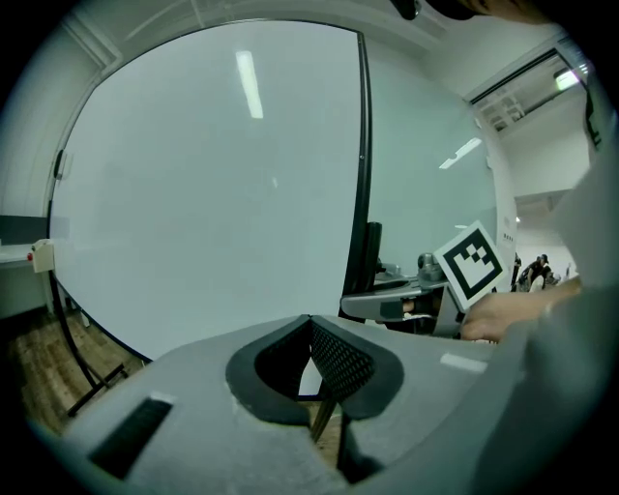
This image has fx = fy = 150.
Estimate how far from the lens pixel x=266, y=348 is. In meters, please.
0.063 metres
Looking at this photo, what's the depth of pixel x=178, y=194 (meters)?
0.161 metres
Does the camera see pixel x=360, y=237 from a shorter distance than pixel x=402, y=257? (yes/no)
Yes
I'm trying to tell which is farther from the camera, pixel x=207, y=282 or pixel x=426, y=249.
Pixel x=426, y=249
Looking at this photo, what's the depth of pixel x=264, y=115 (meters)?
0.172 metres
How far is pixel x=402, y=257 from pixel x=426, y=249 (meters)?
0.157 metres
